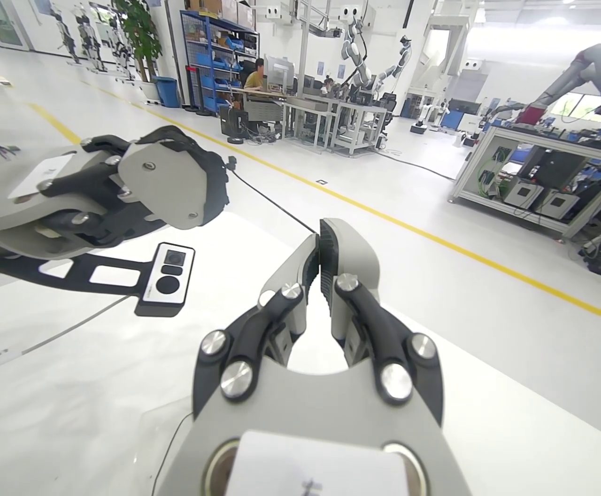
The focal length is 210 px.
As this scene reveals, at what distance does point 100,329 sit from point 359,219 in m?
1.899

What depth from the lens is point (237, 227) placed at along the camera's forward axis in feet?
1.793

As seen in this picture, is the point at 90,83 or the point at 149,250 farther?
the point at 90,83

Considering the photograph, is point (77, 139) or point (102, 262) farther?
point (77, 139)

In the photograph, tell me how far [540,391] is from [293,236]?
1.586 meters

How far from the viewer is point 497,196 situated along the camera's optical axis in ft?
8.317

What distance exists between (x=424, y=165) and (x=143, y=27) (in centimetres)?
606.2

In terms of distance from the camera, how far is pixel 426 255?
172.8cm

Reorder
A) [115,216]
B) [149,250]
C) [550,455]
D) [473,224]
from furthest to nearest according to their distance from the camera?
[473,224] > [149,250] > [550,455] > [115,216]

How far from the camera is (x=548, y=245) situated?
217.2 cm

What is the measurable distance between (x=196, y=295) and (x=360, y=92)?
409.7 cm

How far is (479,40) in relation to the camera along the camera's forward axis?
5.700 m

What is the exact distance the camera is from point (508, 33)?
211.83 inches

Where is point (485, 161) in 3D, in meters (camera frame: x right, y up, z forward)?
(1.966, 0.828, 2.466)

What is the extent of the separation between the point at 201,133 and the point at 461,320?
4.194 metres

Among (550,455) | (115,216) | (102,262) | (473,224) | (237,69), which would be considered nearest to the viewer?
(115,216)

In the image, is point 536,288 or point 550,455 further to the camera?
point 536,288

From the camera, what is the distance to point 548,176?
91.00 inches

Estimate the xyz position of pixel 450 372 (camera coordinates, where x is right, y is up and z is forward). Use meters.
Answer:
(0.207, -0.221, 0.328)

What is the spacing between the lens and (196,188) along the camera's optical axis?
0.138 m

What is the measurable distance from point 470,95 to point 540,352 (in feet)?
25.302

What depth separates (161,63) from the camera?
4.510 meters

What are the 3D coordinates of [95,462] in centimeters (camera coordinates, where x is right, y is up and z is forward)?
(-21.6, -22.3, 19.8)
